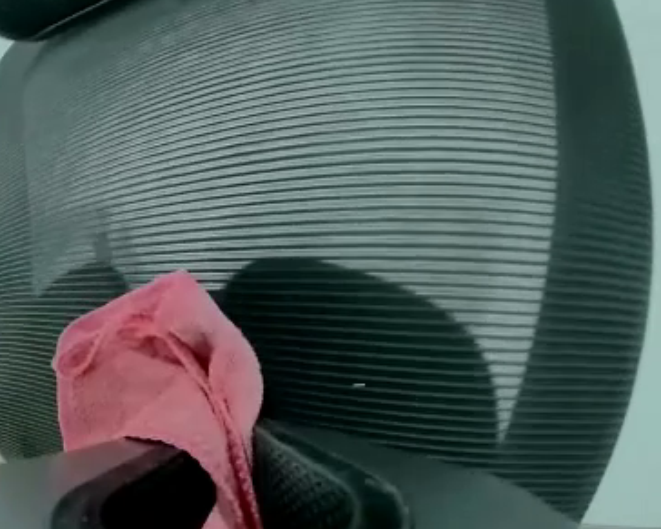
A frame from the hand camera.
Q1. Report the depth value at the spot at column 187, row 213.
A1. approximately 12.1 cm

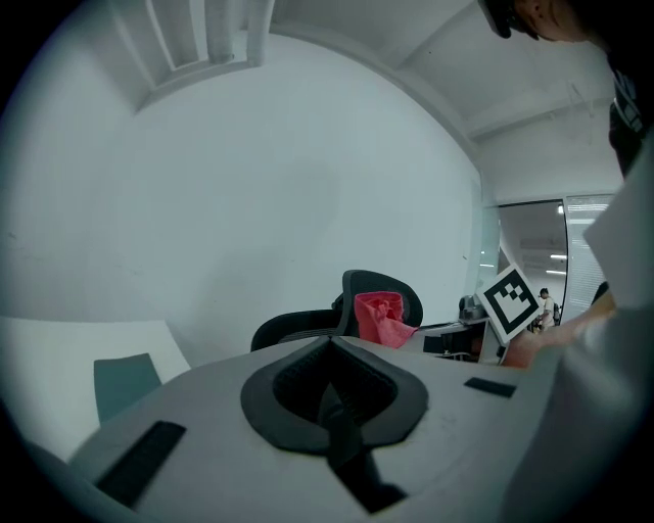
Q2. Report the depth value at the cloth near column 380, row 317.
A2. approximately 17.9 cm

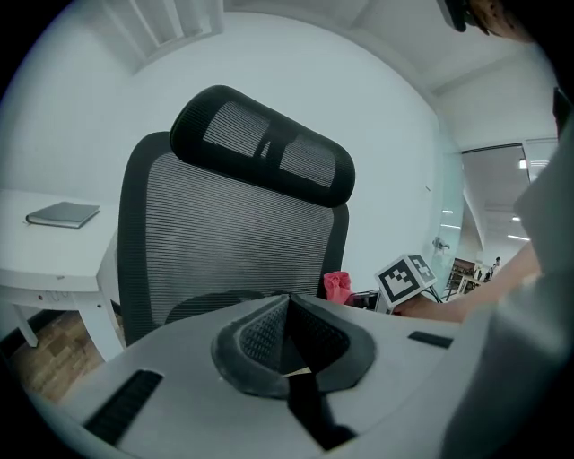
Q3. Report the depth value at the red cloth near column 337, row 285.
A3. approximately 27.8 cm

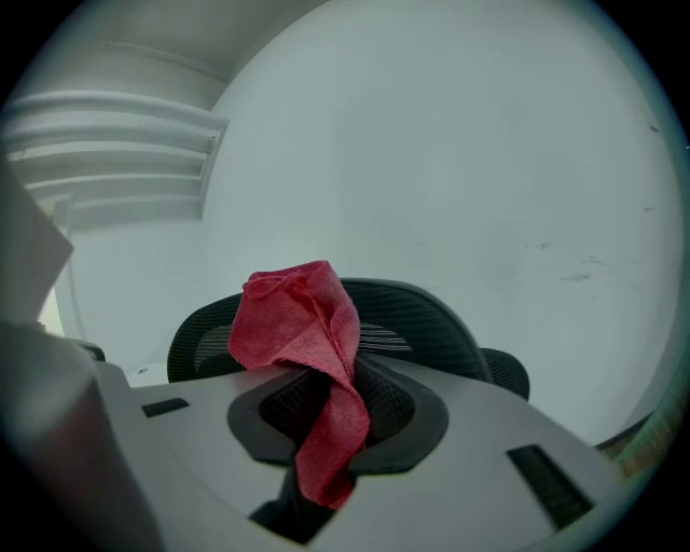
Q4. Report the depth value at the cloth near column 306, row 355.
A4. approximately 8.7 cm

